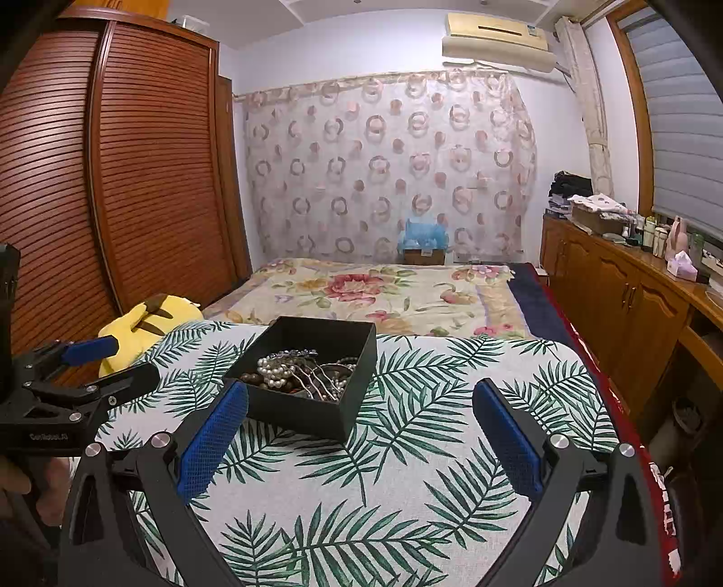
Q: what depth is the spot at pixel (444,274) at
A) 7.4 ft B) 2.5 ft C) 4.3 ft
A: C
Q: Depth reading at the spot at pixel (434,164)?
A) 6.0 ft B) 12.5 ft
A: A
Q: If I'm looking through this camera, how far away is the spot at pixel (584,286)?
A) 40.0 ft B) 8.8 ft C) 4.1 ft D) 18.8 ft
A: C
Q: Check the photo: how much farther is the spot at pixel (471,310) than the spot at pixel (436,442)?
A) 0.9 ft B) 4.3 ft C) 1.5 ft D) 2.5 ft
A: D
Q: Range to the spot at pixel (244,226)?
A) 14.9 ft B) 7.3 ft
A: B
